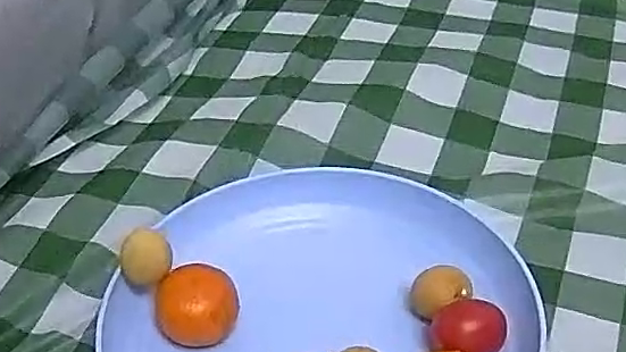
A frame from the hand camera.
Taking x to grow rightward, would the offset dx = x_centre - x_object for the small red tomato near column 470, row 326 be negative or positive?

negative

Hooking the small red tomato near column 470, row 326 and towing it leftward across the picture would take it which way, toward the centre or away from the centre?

toward the centre

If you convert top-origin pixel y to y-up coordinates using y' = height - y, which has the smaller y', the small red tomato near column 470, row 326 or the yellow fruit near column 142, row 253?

the small red tomato

